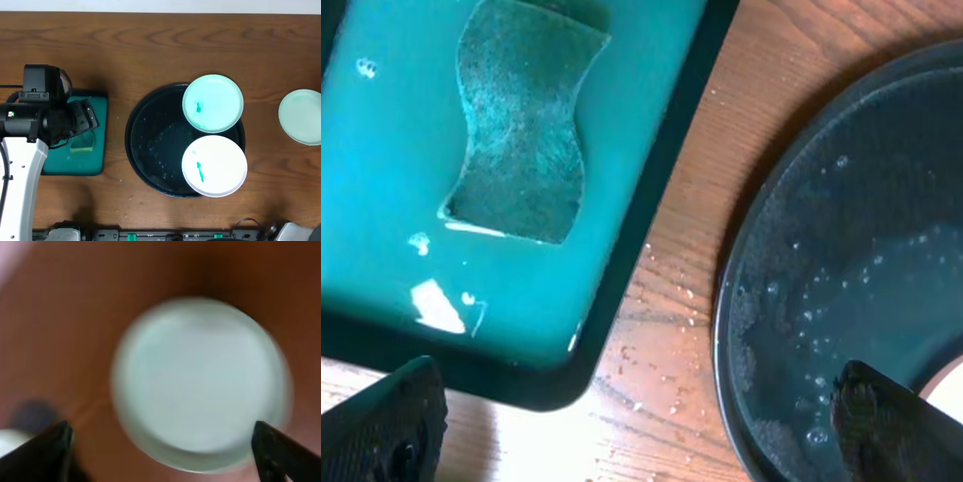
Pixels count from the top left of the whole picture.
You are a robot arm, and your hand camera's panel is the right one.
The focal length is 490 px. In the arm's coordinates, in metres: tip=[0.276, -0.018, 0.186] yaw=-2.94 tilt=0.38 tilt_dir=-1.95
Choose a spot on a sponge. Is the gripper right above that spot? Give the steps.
Sponge: pixel (523, 115)
Going straight down, the gripper lands at: (569, 227)
Gap right in the picture ≈ -0.023 m
Gap up in the picture ≈ 0.060 m
Picture right, in the arm's axes = (cos(yaw), sin(yaw)) = (cos(-2.94), sin(-2.94)) = (-0.980, -0.200)
Picture up, in the arm's axes = (-sin(yaw), cos(yaw)) = (0.200, -0.980)
Move = gap right · picture right + gap up · picture up = -0.023 · (-0.980, -0.200) + 0.060 · (0.200, -0.980) = (0.035, -0.054) m
Target = tip + move = (0.276, -0.018) + (0.035, -0.054) = (0.311, -0.072) m
Length of the move = √(0.035² + (-0.054)²) = 0.064 m
Lined up (within 0.02 m)? 0.064 ≥ 0.02, so no
